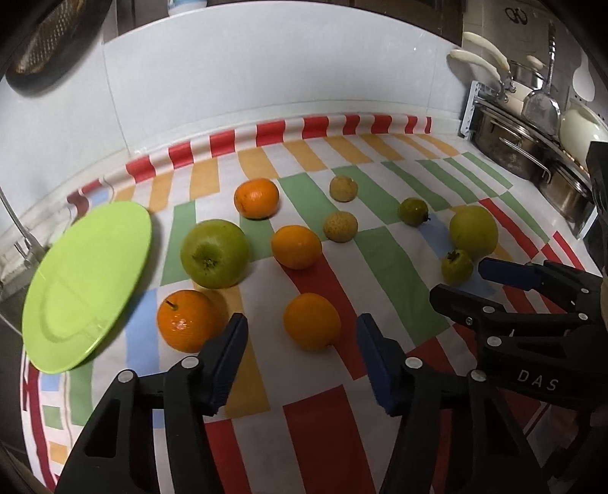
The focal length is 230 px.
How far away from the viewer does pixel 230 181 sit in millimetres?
266

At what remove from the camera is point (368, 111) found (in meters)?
0.35

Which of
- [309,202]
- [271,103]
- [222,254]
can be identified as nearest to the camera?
[222,254]

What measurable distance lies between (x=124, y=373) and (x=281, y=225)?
174mm

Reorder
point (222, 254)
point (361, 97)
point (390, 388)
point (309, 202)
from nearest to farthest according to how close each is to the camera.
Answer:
point (390, 388) → point (222, 254) → point (309, 202) → point (361, 97)

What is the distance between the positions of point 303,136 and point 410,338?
332 mm

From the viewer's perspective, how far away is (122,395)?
0.162 ft

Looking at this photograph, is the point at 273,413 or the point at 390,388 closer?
the point at 390,388

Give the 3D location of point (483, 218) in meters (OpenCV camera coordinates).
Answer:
(0.158, -0.035, 0.156)

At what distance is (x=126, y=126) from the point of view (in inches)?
9.18

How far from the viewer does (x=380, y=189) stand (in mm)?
251

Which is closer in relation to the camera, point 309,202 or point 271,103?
point 309,202

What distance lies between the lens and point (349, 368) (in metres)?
0.13

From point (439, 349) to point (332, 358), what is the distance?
0.248 feet

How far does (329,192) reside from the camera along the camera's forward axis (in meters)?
0.23

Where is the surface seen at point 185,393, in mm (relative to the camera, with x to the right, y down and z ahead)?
(-36, 42, 57)

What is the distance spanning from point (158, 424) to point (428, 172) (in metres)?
0.40

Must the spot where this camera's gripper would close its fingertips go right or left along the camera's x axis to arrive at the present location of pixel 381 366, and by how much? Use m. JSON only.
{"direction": "right", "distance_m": 0.029}

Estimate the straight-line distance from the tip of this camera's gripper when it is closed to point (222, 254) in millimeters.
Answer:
63

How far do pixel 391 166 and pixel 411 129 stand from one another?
20.0cm

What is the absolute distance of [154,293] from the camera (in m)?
0.16

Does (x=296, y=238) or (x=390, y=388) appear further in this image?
(x=296, y=238)

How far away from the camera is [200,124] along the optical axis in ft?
0.94

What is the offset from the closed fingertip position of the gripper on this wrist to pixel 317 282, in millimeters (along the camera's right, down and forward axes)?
(12, -17, 39)

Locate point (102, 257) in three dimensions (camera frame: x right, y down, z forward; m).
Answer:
(-0.213, -0.001, 0.182)

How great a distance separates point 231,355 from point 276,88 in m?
0.36

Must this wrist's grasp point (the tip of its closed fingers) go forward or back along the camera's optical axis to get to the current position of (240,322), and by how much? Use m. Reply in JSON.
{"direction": "back", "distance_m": 0.028}
